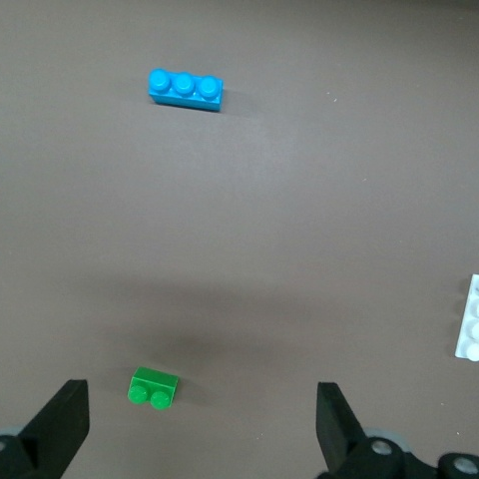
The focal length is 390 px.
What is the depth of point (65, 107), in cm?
53.9
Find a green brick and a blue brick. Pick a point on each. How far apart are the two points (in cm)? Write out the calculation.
Green brick: pixel (156, 386), depth ~ 54.0 cm
Blue brick: pixel (187, 90), depth ~ 49.9 cm
Offset across the image ~ 40.2 cm
Depth offset = 54.0 - 49.9 = 4.1 cm
Straight-line distance = sqrt(offset across the image**2 + depth offset**2) = sqrt(40.2**2 + 4.1**2) = 40.4 cm
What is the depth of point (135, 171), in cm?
54.8
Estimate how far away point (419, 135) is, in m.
0.543
